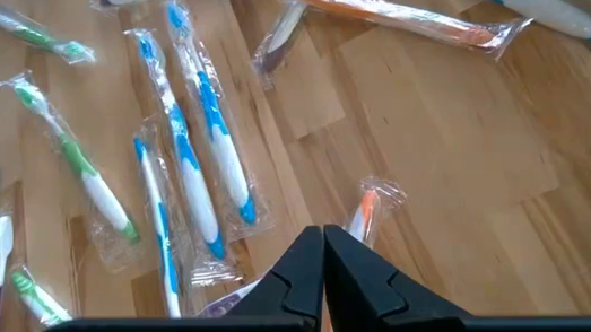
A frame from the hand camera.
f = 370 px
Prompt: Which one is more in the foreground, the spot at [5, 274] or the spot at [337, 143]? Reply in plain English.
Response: It looks like the spot at [337, 143] is nearer.

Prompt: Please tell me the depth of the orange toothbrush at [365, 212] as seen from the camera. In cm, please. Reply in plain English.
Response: Approximately 20.4 cm.

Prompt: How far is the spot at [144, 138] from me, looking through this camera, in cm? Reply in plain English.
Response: Estimated at 26.9 cm.

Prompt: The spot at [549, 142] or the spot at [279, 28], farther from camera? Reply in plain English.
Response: The spot at [279, 28] is the more distant one.

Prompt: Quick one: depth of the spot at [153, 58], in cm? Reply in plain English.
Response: 28.5 cm, roughly.

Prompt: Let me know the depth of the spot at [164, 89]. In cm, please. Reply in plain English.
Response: 27.6 cm, roughly.

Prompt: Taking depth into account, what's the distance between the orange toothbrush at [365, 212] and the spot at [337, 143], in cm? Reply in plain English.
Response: About 4.7 cm apart.

